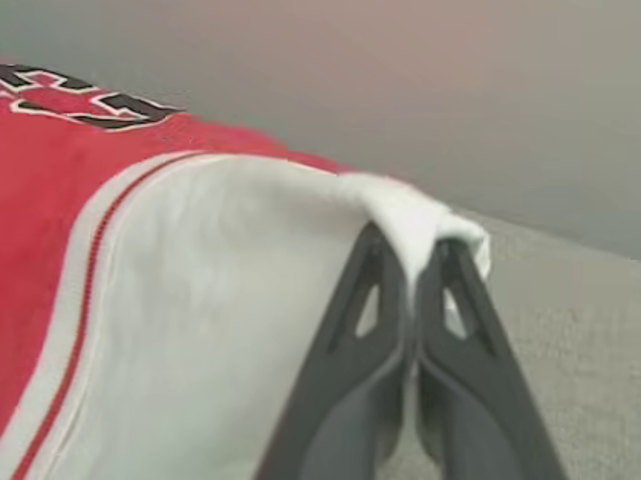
depth to the spot at pixel (496, 72) ... 434 mm.
est. distance the spot at pixel (406, 159) to the spot at pixel (571, 269) ... 229 mm.
measured distance the spot at pixel (372, 112) to the spot at pixel (600, 378) ... 281 mm.
the spot at pixel (579, 421) distance to camera ... 236 mm.
the spot at pixel (372, 112) depth estimate ... 491 mm.
